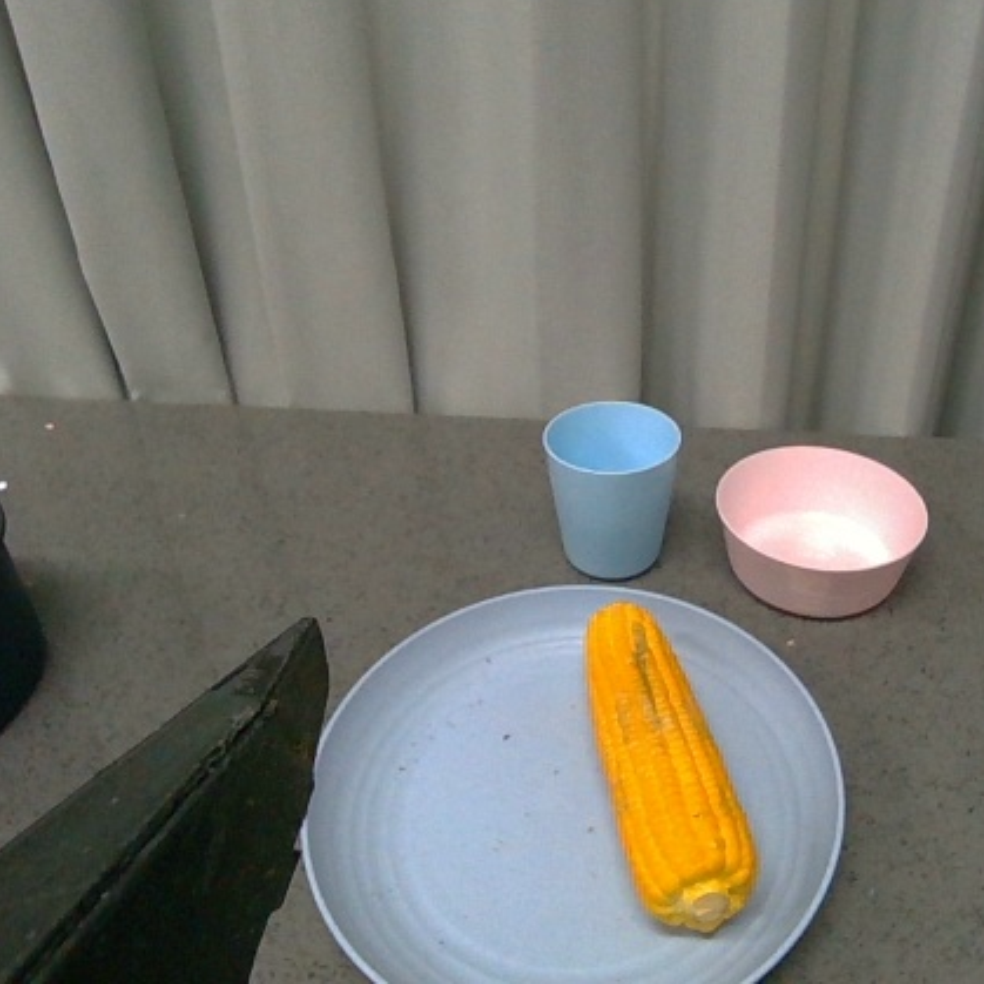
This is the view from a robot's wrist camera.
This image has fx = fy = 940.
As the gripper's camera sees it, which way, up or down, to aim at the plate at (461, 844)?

For pointing at the plate, the required shift in the wrist image is down.

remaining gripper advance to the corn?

The along-axis distance from the fingertips to the corn works out to 15.4 cm.

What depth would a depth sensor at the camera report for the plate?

The distance between the lens and the plate is 39.4 cm.

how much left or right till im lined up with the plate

The off-center distance of the plate from the gripper centerline is 7.4 cm to the left.

